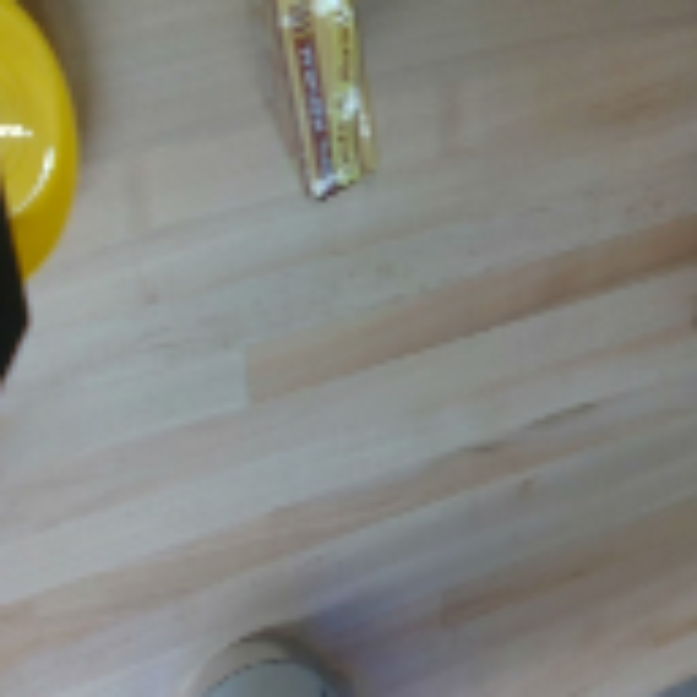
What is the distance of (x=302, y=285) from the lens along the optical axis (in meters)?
0.469

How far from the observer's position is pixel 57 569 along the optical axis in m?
0.492

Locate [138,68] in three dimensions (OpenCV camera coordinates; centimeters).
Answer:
(-12.4, -12.3, 39.8)

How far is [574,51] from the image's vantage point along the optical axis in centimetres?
46.4

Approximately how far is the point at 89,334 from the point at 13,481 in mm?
97

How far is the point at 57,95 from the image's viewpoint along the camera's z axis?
375mm

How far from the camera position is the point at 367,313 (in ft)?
1.606

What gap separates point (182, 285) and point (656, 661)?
0.576 meters

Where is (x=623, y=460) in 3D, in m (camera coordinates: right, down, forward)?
(0.244, 0.076, 0.603)

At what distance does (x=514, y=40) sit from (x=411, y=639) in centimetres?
38.8

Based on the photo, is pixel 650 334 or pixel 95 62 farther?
pixel 650 334

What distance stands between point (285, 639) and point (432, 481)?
15.9cm

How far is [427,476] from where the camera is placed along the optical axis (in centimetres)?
55.3

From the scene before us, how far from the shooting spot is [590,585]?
646 mm

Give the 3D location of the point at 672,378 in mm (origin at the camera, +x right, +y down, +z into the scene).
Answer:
(279, 21, 586)

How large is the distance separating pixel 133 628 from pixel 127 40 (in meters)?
0.328

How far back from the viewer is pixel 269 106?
0.409m

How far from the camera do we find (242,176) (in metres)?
0.434

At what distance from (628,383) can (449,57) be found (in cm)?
27.4
